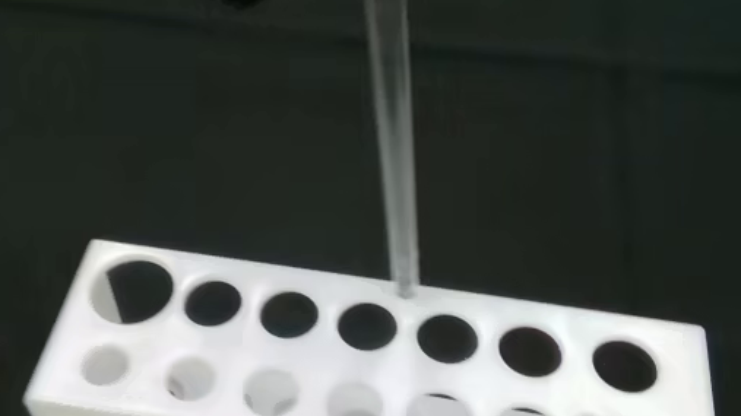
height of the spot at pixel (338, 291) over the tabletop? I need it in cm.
approximately 9.0 centimetres
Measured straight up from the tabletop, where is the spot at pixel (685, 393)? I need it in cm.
approximately 9.2 centimetres
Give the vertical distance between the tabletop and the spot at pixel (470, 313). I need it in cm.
approximately 9.1 centimetres
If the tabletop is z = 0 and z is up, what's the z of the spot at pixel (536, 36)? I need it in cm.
approximately 0.0 centimetres
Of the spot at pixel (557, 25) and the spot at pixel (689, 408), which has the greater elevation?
the spot at pixel (689, 408)
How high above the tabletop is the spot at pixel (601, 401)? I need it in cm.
approximately 9.2 centimetres
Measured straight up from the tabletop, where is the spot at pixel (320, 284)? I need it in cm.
approximately 9.0 centimetres
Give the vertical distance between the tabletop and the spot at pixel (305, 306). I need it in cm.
approximately 8.0 centimetres
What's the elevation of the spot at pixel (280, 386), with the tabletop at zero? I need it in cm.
approximately 8.3 centimetres
